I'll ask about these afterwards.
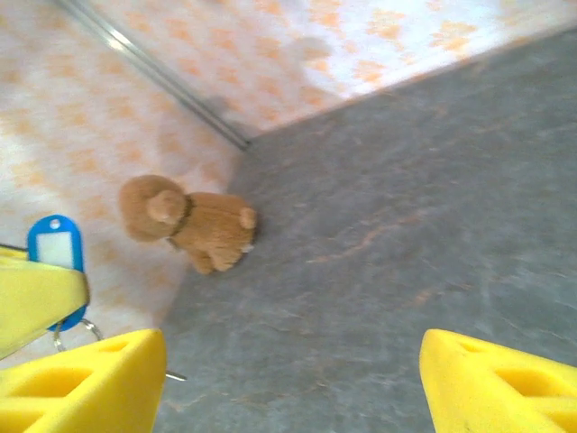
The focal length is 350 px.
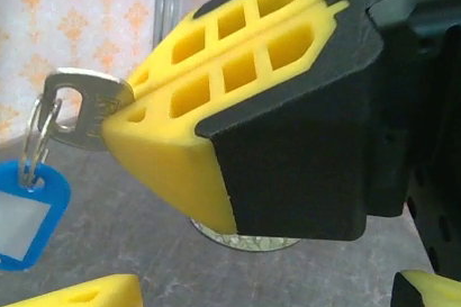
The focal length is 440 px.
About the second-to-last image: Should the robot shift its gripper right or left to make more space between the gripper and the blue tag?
right
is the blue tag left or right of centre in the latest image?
left
